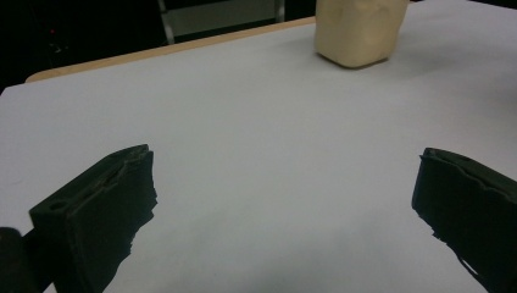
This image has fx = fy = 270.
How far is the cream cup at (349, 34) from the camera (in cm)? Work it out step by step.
Actual size ≈ 9.8 cm
Edge pixels: (315, 34), (398, 34)
Size in the image = 398 − 315 = 83 px
Depth = focal length × actual size ÷ size in the image = 270 × 9.8 ÷ 83 = 31.9 cm
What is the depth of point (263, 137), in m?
0.234
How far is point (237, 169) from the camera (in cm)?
20.6
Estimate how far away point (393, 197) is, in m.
0.178
